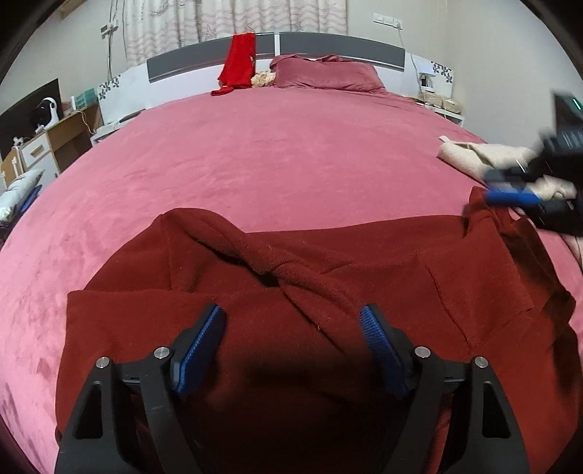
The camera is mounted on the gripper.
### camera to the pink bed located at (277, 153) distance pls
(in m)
I'd say 0.274 meters.

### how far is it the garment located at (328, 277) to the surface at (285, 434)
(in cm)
Close to 8.8 centimeters.

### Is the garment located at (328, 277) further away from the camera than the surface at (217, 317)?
yes

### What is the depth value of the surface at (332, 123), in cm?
That's 39.3 centimeters.

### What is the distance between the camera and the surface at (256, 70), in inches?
It's about 44.5 inches away.

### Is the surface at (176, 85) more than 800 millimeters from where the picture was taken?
yes

